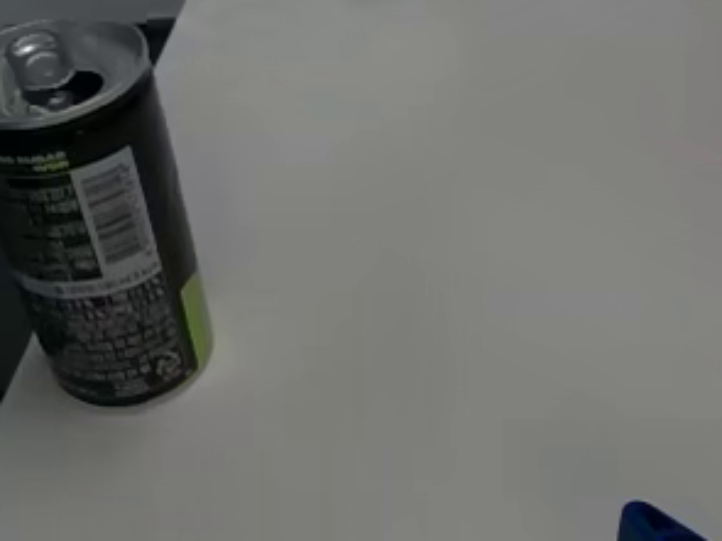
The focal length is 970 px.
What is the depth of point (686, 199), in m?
0.335
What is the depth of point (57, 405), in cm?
28.4
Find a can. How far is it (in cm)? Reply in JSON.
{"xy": [81, 214], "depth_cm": 23.7}
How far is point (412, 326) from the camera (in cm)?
29.9
